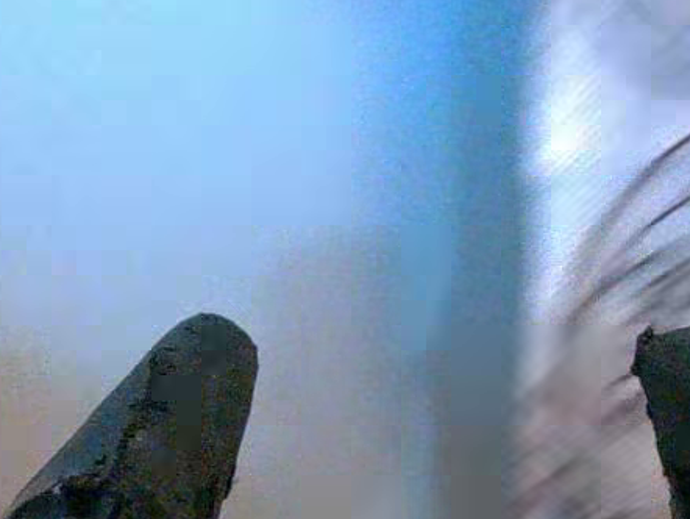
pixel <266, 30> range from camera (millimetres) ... 214
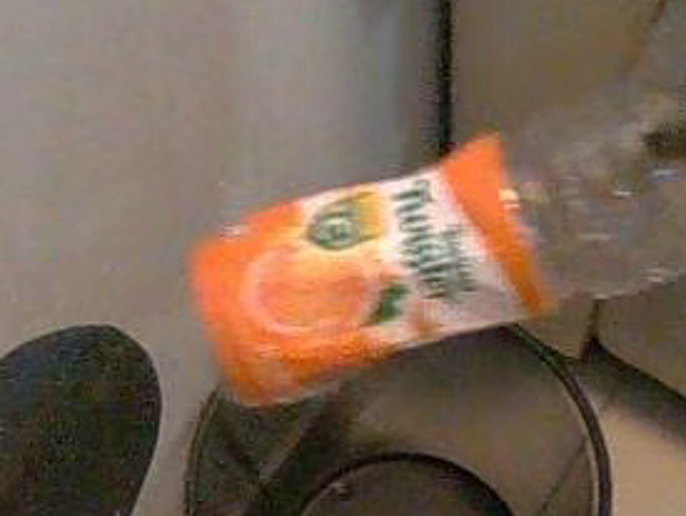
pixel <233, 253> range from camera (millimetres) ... 286
